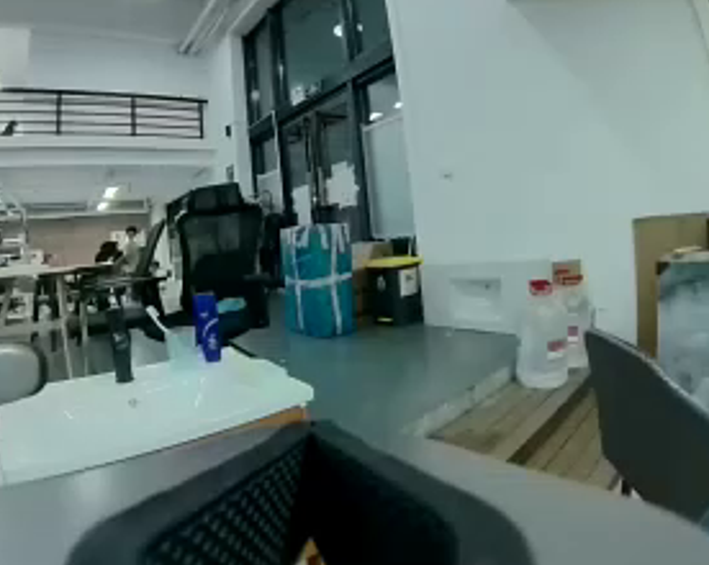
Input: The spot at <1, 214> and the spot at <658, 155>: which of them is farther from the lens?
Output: the spot at <1, 214>
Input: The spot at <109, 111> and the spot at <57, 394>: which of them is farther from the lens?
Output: the spot at <109, 111>
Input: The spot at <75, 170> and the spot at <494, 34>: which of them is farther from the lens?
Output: the spot at <75, 170>
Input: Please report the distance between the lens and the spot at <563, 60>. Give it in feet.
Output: 6.9 feet
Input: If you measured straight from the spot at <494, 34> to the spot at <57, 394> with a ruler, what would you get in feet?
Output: 10.3 feet
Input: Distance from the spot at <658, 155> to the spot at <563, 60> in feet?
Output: 2.8 feet
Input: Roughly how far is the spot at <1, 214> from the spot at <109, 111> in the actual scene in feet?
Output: 7.5 feet
